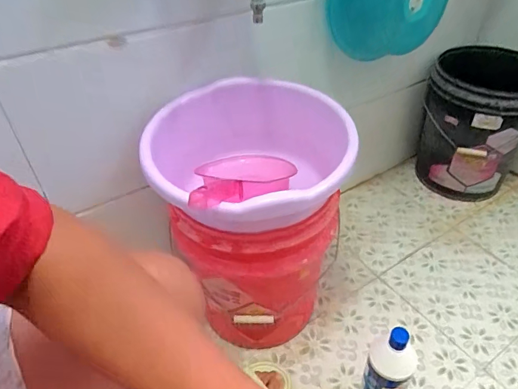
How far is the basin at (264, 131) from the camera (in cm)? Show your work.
Edge pixels: (139, 155), (357, 155)
True span ≈ 36.9 cm
Span in pixels = 357 - 139 = 218 px
Focal length ≈ 410 px
Depth = focal length · true span / span in pixels = 410 · 36.9 / 218 = 69.4 cm
